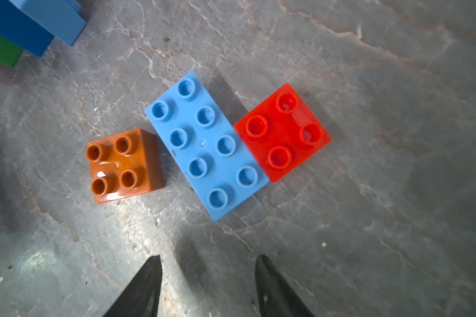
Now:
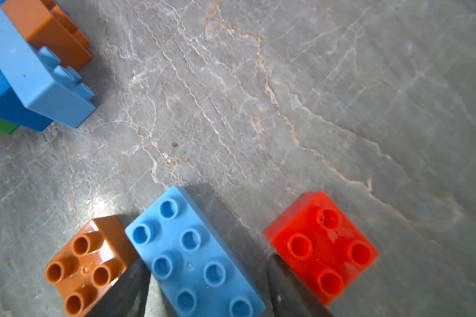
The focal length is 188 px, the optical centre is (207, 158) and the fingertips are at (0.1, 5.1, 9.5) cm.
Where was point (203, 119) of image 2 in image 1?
[190, 8]
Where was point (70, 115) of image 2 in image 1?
[64, 27]
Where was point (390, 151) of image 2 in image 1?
out of view
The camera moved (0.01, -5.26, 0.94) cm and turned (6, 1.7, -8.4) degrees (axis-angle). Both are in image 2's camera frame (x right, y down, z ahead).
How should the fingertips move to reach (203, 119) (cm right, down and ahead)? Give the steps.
Same point in image 1: (190, 8)
Lens distortion: small, but non-square pixels can throw off triangulation
Depth by eye ≈ 11.5 cm
Right of the camera ≈ -0.2 cm
Down from the camera ≈ -2.2 cm
From the fingertips = (right, down, depth) - fingertips = (-0.2, -2.2, 11.5) - (0.1, 5.1, 9.5) = (-0.3, -7.3, 2.0) cm
Between the fingers? no
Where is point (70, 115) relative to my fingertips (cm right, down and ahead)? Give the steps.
Same point in image 1: (64, 27)
Lens distortion: small
Corrected for the turn = (64, 27) rotated by (-6, -1.7, 8.4) degrees = (84, 34)
Parallax in y = 34 - 115 = -81 px
Pixels from centre = 34 - 158 = -124 px
Depth = (focal length * move down - pixels from centre * move ahead) / parallax = (188 * (-5.26) - (-124) * 0.94) / (-81) = (-988.88 - (-116.56)) / (-81) = -872.32 / (-81) = 10.8 cm
Right of the camera ≈ -7.9 cm
Down from the camera ≈ -2.3 cm
From the fingertips = (right, down, depth) - fingertips = (-7.9, -2.3, 10.8) - (0.1, 5.1, 9.5) = (-8.0, -7.4, 1.3) cm
Between the fingers? no
